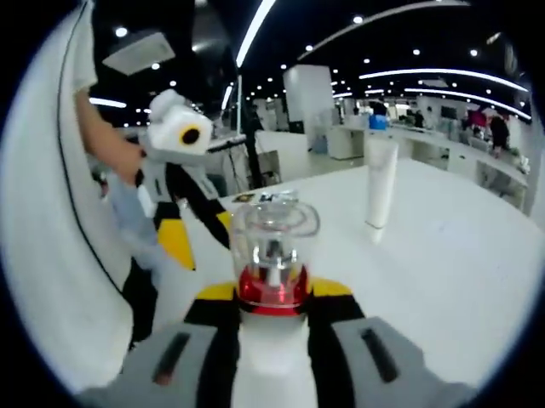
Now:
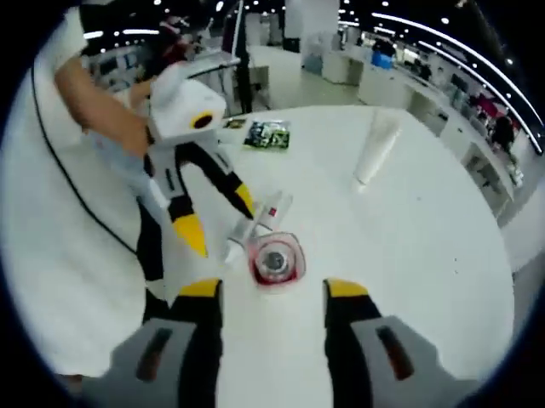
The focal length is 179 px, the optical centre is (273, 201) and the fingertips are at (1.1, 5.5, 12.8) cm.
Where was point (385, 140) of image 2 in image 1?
[386, 166]
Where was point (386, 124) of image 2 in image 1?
[383, 151]
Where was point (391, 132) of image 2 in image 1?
[388, 155]
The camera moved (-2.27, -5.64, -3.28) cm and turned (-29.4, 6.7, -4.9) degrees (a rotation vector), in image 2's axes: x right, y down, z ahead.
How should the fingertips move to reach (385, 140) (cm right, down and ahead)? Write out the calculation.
Match in image 1: (386, 166)
Lens distortion: too large to triangulate
Depth by eye ≈ 24.1 cm
Right of the camera ≈ 18.5 cm
Down from the camera ≈ -10.2 cm
Offset = (right, down, depth) − fingertips = (18.5, -10.2, 24.1) − (1.1, 5.5, 12.8) = (17.4, -15.7, 11.3) cm
Is that point where the fingertips would close? no
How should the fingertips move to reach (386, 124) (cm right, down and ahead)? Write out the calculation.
Match in image 1: (383, 151)
Lens distortion: too large to triangulate
Depth by eye ≈ 22.7 cm
Right of the camera ≈ 18.2 cm
Down from the camera ≈ -12.6 cm
Offset = (right, down, depth) − fingertips = (18.2, -12.6, 22.7) − (1.1, 5.5, 12.8) = (17.1, -18.1, 9.9) cm
Is that point where the fingertips would close? no
